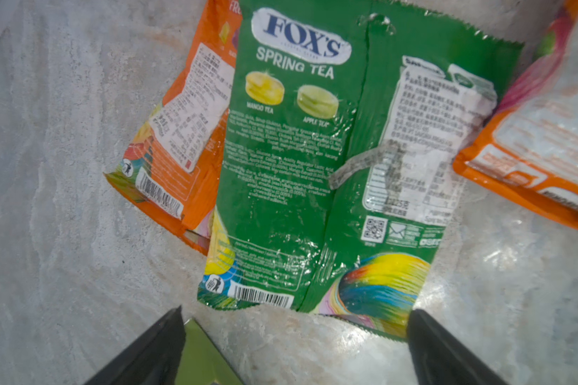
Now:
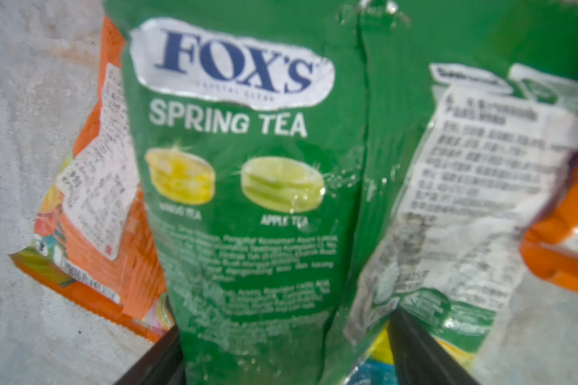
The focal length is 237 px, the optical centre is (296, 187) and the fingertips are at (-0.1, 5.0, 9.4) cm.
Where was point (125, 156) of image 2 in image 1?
[205, 103]
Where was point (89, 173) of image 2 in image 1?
[174, 117]
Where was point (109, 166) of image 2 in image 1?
[192, 110]
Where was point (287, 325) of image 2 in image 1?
[305, 190]
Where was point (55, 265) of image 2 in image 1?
[135, 185]
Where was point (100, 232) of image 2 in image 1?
[185, 150]
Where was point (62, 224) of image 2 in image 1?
[152, 148]
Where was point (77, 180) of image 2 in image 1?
[164, 121]
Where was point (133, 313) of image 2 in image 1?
[191, 222]
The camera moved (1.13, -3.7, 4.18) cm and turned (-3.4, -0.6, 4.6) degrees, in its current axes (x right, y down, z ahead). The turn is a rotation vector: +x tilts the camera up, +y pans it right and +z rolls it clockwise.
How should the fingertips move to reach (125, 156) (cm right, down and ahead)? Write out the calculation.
In image 1: (205, 103)
Lens distortion: small
With the camera's turn undone = (205, 103) rotated by (3.4, 0.6, -4.6) degrees = (199, 95)
Shift in x = 199 - 125 = 74 px
Pixels from centre = 199 - 296 = -97 px
Depth = (focal length × move right - pixels from centre × move ahead) / shift = (237 × 1.13 - (-97) × 4.18) / 74 = (267.81 - (-405.46)) / 74 = 673.27 / 74 = 9.1 cm
Right of the camera = (x - centre x) × depth / focal length = (125 - 296) × 9.1 / 237 = -6.6 cm
Down from the camera = (y - centre y) × depth / focal length = (156 - 187) × 9.1 / 237 = -1.2 cm
From the fingertips = (right, down, depth) - fingertips = (-6.6, -1.2, 9.1) - (-0.1, 5.0, 9.4) = (-6.5, -6.2, -0.3) cm
Between the fingers? no
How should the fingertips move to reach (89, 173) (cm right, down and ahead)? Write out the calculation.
In image 1: (174, 117)
Lens distortion: small
With the camera's turn undone = (174, 117) rotated by (3.4, 0.6, -4.6) degrees = (169, 112)
Shift in x = 169 - 89 = 80 px
Pixels from centre = 169 - 296 = -127 px
Depth = (focal length × move right - pixels from centre × move ahead) / shift = (237 × 1.13 - (-127) × 4.18) / 80 = (267.81 - (-530.86)) / 80 = 798.67 / 80 = 10.0 cm
Right of the camera = (x - centre x) × depth / focal length = (89 - 296) × 10.0 / 237 = -8.7 cm
Down from the camera = (y - centre y) × depth / focal length = (173 - 187) × 10.0 / 237 = -0.6 cm
From the fingertips = (right, down, depth) - fingertips = (-8.7, -0.6, 10.0) - (-0.1, 5.0, 9.4) = (-8.6, -5.6, 0.6) cm
Between the fingers? no
